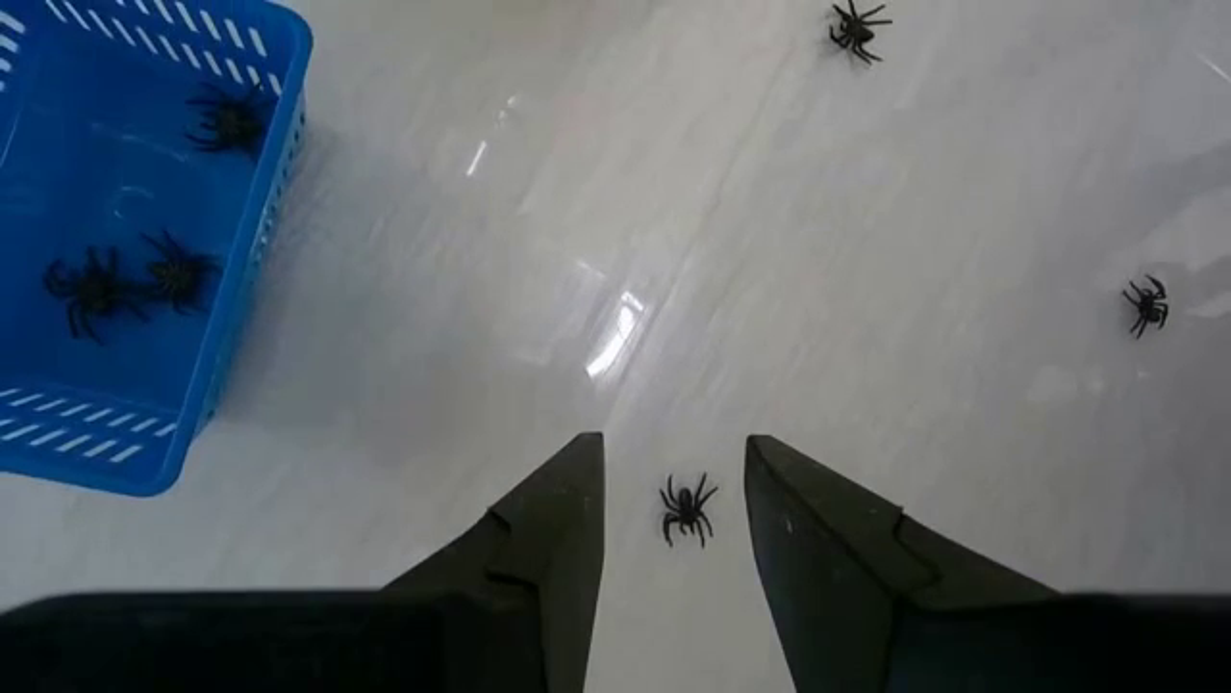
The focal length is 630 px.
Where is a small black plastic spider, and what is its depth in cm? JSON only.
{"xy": [181, 270], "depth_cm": 22.8}
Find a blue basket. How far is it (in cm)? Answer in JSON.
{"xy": [108, 179], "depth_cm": 22.4}
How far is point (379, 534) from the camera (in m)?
0.252
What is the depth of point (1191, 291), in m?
0.355
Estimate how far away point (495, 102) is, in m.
0.260
